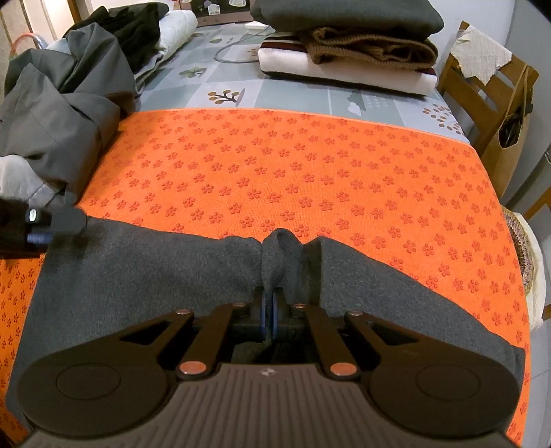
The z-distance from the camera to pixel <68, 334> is 11.8 centimetres.
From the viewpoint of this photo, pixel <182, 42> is 47.4 centimetres away.
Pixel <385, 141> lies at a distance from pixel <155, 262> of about 26.3 centimetres.
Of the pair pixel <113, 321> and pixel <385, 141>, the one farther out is pixel <385, 141>.
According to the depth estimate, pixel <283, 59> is 30.9 centimetres from the camera.
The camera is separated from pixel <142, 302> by 13.2 centimetres.
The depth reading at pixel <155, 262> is 15.8 centimetres.
